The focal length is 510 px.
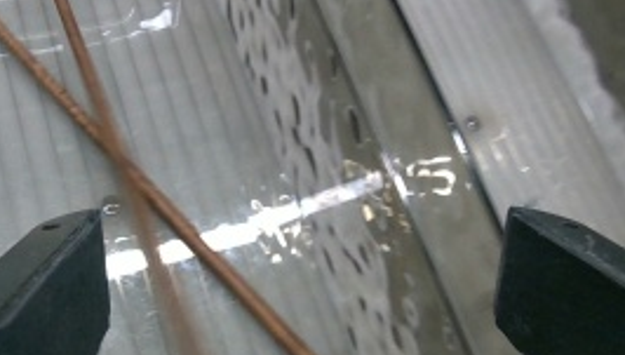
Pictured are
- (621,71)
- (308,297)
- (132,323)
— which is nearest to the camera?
(132,323)

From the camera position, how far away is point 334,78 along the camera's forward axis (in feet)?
0.554

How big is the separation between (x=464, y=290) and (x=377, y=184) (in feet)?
0.156

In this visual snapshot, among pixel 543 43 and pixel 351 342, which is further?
pixel 543 43

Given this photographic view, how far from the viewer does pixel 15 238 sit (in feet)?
0.584

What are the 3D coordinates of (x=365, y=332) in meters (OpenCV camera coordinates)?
(0.019, 0.057, 0.188)

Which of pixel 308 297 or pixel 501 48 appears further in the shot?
pixel 501 48

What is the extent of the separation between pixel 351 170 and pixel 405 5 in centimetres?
14.9

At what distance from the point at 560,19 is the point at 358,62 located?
17.3 centimetres

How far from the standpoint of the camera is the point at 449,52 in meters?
0.281

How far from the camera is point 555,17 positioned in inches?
12.27

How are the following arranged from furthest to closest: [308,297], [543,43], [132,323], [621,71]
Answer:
[543,43], [621,71], [308,297], [132,323]

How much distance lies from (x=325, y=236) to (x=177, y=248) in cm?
5.9

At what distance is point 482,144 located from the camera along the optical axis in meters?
0.265

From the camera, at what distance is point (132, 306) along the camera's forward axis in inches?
7.21

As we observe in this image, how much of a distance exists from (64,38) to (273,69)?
95 mm

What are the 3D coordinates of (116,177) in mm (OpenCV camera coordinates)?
(-79, 0, 199)

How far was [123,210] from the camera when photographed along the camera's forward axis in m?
0.195

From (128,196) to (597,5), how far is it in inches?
10.39

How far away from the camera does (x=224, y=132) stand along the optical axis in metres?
0.222

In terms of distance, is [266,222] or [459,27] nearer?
[266,222]

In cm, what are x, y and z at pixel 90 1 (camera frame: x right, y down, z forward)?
(-10.2, -8.1, 22.7)

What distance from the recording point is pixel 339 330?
0.668 ft
